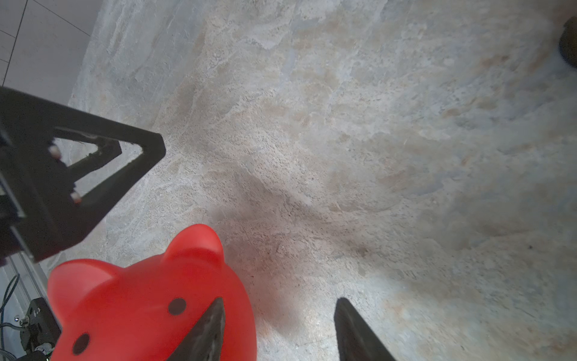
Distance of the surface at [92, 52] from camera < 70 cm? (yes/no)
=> Yes.
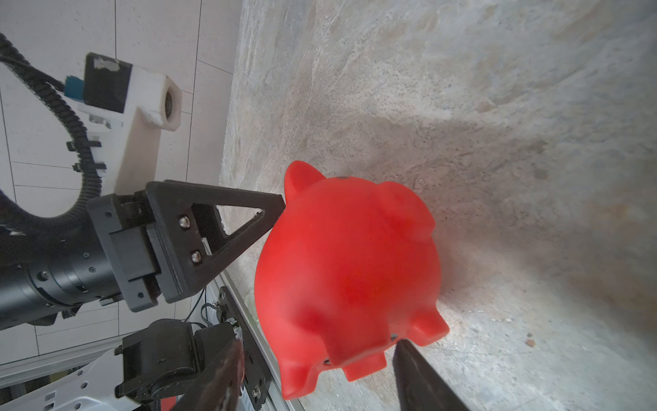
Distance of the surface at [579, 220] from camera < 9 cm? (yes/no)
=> No.
